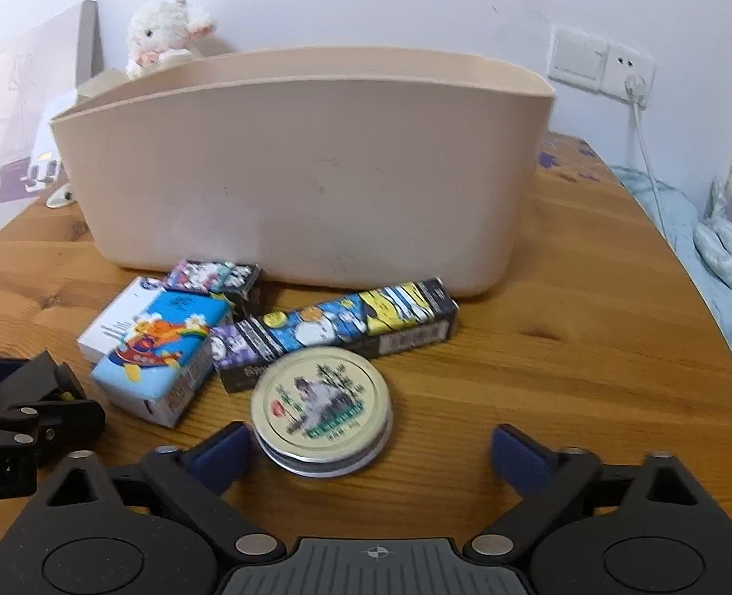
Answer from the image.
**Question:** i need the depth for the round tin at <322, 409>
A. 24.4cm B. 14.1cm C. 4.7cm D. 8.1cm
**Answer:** B

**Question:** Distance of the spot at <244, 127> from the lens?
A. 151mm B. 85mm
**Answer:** A

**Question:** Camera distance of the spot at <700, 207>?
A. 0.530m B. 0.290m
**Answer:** A

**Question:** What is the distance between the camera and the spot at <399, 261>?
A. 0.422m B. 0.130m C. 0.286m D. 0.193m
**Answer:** D

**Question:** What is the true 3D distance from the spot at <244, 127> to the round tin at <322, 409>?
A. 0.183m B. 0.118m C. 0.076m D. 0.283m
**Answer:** B

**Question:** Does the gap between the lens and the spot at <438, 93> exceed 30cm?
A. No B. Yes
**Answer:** A

